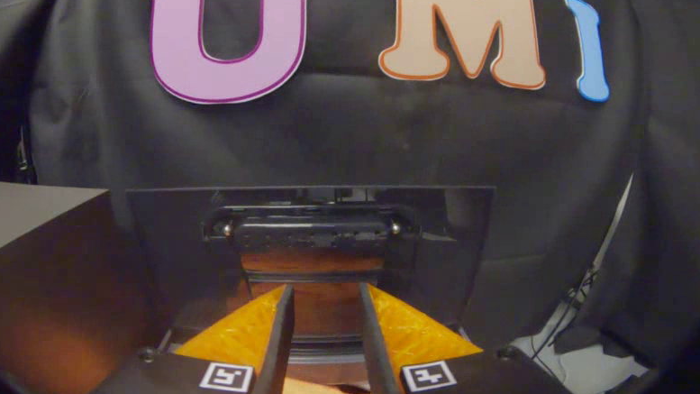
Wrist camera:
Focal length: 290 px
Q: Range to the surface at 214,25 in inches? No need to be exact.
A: 13 inches.
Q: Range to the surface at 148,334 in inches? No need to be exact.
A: 10 inches.
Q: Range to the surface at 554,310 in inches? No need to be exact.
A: 27 inches.
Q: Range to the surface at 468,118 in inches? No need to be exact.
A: 16 inches.
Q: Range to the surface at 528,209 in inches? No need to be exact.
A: 20 inches.
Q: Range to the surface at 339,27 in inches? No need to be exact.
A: 14 inches.
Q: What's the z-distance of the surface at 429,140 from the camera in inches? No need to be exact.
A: 17 inches.
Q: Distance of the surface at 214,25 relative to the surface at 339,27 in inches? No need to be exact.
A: 7 inches.
